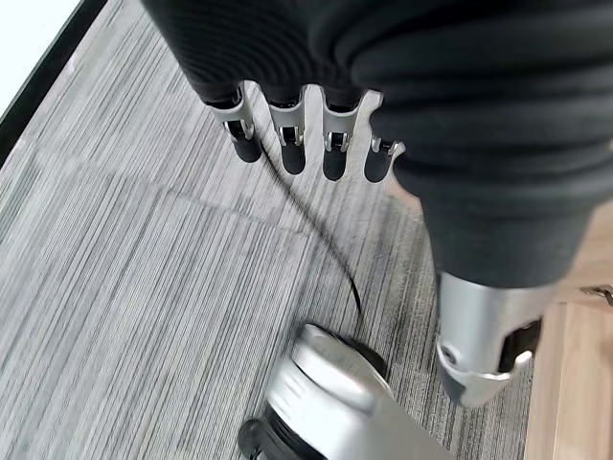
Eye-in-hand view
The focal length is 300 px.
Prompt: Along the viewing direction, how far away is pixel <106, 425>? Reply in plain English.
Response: The estimated depth of pixel <106, 425> from the camera is 20.4 inches.

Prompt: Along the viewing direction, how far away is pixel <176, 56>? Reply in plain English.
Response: The estimated depth of pixel <176, 56> from the camera is 3.1 inches.

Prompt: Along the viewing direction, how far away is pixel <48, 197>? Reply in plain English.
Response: The estimated depth of pixel <48, 197> from the camera is 24.1 inches.

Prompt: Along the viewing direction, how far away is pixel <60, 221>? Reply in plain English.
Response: The estimated depth of pixel <60, 221> from the camera is 23.7 inches.

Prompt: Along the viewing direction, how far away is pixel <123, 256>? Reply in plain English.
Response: The estimated depth of pixel <123, 256> from the camera is 23.3 inches.

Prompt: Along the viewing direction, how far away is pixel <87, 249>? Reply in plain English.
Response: The estimated depth of pixel <87, 249> from the camera is 23.3 inches.

